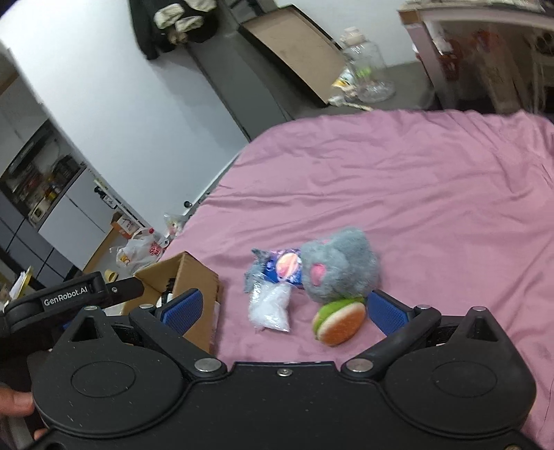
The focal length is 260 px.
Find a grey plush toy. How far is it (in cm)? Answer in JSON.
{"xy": [339, 266], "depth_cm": 23.1}
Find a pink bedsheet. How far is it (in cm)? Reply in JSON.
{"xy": [450, 196], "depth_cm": 30.2}
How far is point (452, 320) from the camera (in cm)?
7.7
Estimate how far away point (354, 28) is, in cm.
53.7
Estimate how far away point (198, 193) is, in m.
1.602
